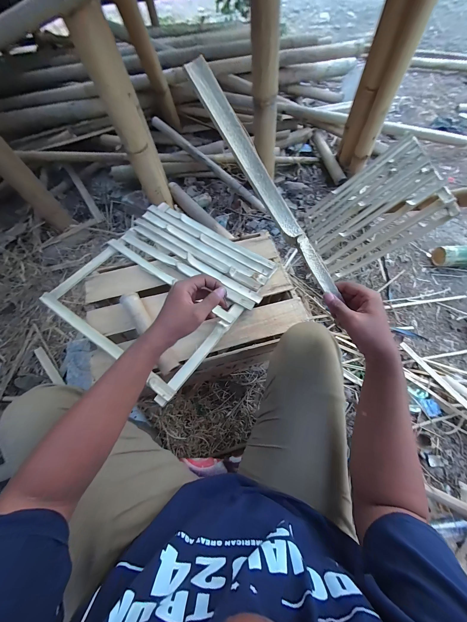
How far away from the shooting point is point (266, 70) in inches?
32.70

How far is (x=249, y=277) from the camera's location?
656mm

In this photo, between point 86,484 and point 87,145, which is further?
point 87,145

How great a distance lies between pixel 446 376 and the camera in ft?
2.703

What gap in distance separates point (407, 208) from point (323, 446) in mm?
832

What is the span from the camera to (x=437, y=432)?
782mm

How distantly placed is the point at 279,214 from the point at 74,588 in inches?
23.73

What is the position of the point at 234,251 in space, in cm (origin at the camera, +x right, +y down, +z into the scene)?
(0.4, -18.2, 69.9)

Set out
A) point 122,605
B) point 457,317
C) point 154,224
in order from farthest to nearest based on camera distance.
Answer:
point 457,317, point 154,224, point 122,605

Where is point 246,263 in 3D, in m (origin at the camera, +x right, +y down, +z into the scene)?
(0.038, -0.141, 0.680)

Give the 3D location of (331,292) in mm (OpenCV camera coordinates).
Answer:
(168, -32, 391)

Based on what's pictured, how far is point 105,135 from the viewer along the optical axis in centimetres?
132.1

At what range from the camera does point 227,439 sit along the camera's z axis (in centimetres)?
81.1

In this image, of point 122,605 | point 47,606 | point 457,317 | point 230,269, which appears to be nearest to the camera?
point 122,605

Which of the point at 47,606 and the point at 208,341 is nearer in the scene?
the point at 47,606

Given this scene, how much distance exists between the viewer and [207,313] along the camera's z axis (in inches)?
14.00

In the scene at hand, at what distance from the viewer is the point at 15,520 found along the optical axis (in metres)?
0.235

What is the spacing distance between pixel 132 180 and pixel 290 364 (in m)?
1.434

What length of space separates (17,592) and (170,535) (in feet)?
0.495

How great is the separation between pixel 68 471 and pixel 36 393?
0.188 m

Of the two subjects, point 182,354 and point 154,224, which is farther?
point 154,224

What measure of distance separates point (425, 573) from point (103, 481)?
16.34 inches

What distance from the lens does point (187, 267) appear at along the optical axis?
2.254 feet
